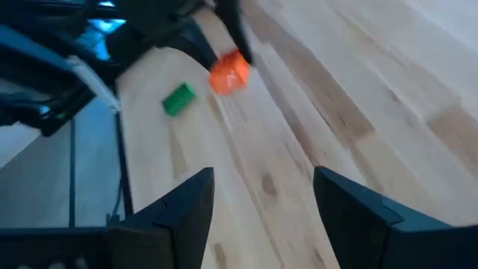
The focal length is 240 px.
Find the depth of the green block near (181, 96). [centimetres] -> about 44.9 cm
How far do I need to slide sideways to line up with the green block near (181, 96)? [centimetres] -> left by 12.6 cm
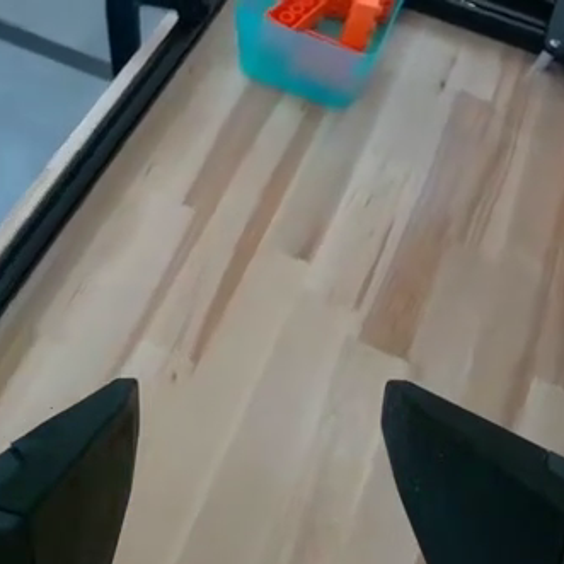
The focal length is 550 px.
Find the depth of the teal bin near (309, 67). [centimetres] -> about 47.2 cm
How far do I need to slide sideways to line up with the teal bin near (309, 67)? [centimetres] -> right by 6.5 cm
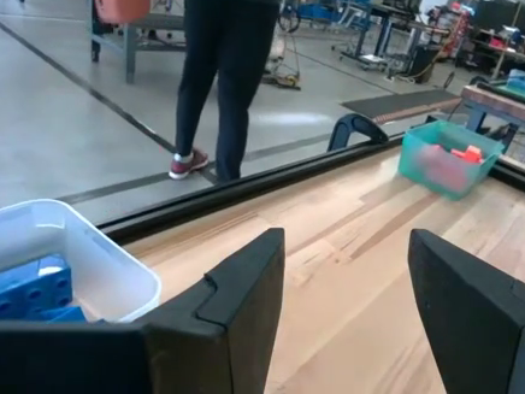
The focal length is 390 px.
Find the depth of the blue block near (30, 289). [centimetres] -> about 23.7 cm
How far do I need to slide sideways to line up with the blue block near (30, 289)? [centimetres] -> left by 18.7 cm
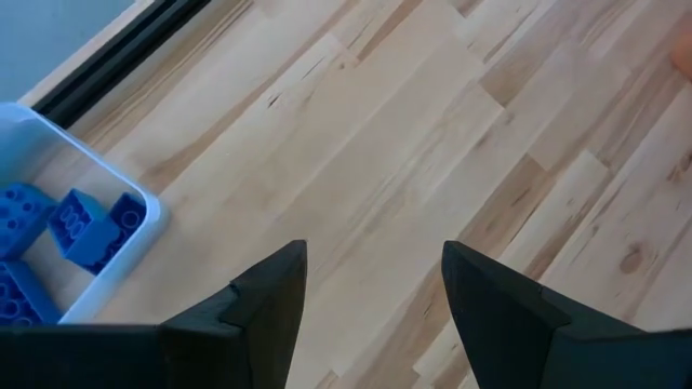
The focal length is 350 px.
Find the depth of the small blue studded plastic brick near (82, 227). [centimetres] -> about 24.6 cm
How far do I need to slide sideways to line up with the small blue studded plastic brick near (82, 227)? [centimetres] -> left by 19.9 cm
